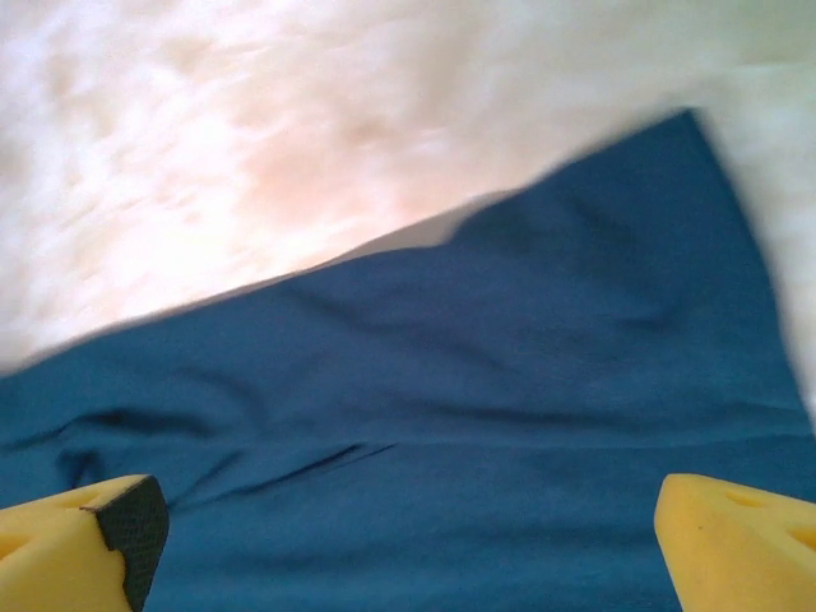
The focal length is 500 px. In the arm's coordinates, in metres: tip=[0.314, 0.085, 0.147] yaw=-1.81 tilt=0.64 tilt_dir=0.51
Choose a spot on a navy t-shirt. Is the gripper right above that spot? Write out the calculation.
Navy t-shirt: at (510, 422)
Spot straight below the gripper: (551, 395)
Error right in the image ≈ -0.017 m
Error up in the image ≈ -0.013 m
Image right, in the arm's axes = (cos(yaw), sin(yaw)) = (cos(-1.81), sin(-1.81)) = (-0.237, -0.972)
Image up, in the arm's axes = (-sin(yaw), cos(yaw)) = (0.972, -0.237)
Move = error right × image right + error up × image up = -0.017 × (-0.237, -0.972) + (-0.013) × (0.972, -0.237) = (-0.009, 0.020) m
New position = tip + move = (0.314, 0.085) + (-0.009, 0.020) = (0.305, 0.105) m
Length of the move = √((-0.009)² + 0.020²) = 0.022 m
Lined up (within 0.02 m)? 0.022 ≥ 0.02, so no
